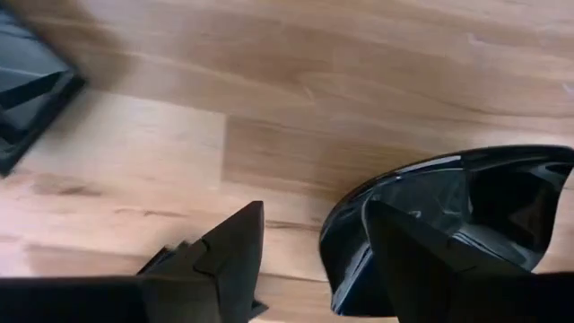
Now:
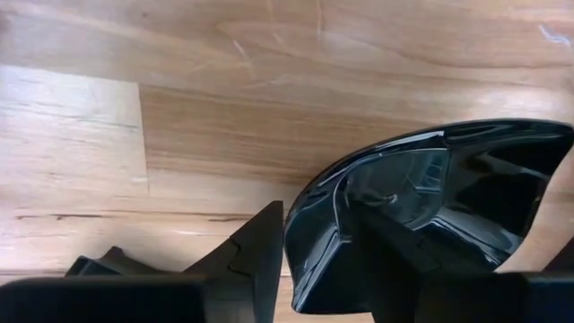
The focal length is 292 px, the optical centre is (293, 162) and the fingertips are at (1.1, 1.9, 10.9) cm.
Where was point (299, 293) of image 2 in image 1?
[334, 296]
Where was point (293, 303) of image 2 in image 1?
[332, 306]
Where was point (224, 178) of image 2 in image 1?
[281, 191]
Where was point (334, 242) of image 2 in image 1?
[368, 253]
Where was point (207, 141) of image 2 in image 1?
[273, 161]
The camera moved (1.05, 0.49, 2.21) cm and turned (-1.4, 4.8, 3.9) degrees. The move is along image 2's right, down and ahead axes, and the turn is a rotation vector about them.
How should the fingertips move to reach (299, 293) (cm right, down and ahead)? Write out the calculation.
In image 1: (334, 296)
Lens distortion: small
With the camera's turn undone = (334, 296) rotated by (1.4, -4.8, -3.9) degrees = (318, 284)
Shift in x = 318 − 299 = 19 px
Pixels from centre = 318 − 293 = 25 px
Depth = (focal length × move right − pixels from centre × move ahead) / shift = (292 × 1.05 − 25 × 2.21) / 19 = (306.6 − 55.25) / 19 = 251.35 / 19 = 13.2 cm
Right of the camera = (x − centre x) × depth / focal length = (299 − 293) × 13.2 / 292 = 0.3 cm
Down from the camera = (y − centre y) × depth / focal length = (293 − 162) × 13.2 / 292 = 5.9 cm
Offset = (right, down, depth) − fingertips = (0.3, 5.9, 13.2) − (1.1, 1.9, 10.9) = (-0.8, 4.0, 2.3) cm
Between the fingers? no
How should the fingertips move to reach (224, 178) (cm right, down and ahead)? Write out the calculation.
In image 1: (281, 191)
Lens distortion: small
With the camera's turn undone = (281, 191) rotated by (1.4, -4.8, -3.9) degrees = (258, 186)
Shift in x = 258 − 224 = 34 px
Pixels from centre = 258 − 293 = -35 px
Depth = (focal length × move right − pixels from centre × move ahead) / shift = (292 × 1.05 − (-35) × 2.21) / 34 = (306.6 − (-77.35)) / 34 = 383.95 / 34 = 11.3 cm
Right of the camera = (x − centre x) × depth / focal length = (224 − 293) × 11.3 / 292 = -2.7 cm
Down from the camera = (y − centre y) × depth / focal length = (178 − 162) × 11.3 / 292 = 0.6 cm
Offset = (right, down, depth) − fingertips = (-2.7, 0.6, 11.3) − (1.1, 1.9, 10.9) = (-3.8, -1.3, 0.4) cm
Between the fingers? maybe
